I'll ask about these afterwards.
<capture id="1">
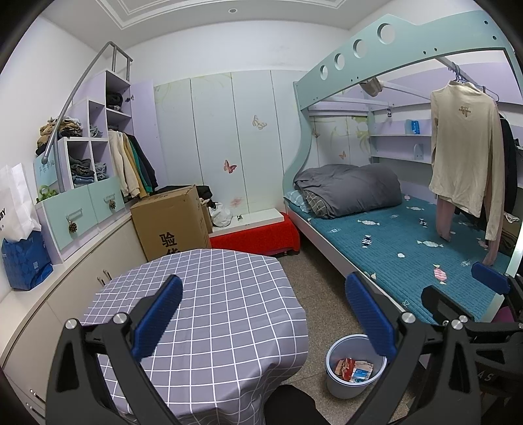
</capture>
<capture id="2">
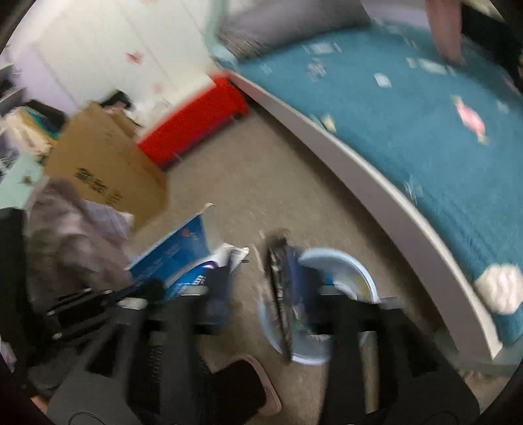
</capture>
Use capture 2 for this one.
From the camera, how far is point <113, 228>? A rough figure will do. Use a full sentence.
The image puts point <113, 228> at a depth of 0.4 m.
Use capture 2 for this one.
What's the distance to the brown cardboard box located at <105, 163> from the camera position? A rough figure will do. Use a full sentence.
Seen from the camera, the brown cardboard box located at <105, 163> lies at a depth of 0.8 m.
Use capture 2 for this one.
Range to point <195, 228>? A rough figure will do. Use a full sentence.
The camera is separated from point <195, 228> by 0.2 m.
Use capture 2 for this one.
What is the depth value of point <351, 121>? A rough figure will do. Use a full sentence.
Point <351, 121> appears at a camera distance of 0.3 m.
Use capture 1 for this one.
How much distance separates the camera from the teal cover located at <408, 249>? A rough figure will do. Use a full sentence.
The camera is separated from the teal cover located at <408, 249> by 0.9 m.
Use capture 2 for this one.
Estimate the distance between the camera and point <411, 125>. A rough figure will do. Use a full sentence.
The depth of point <411, 125> is 0.3 m.
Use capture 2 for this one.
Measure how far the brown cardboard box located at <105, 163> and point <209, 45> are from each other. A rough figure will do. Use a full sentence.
The distance separating the brown cardboard box located at <105, 163> and point <209, 45> is roughly 1.1 m.
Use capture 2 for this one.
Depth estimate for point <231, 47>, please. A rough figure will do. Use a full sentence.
The camera is separated from point <231, 47> by 0.8 m.
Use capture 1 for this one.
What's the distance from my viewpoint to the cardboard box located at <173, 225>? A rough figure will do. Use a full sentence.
The cardboard box located at <173, 225> lies at roughly 1.2 m from the camera.
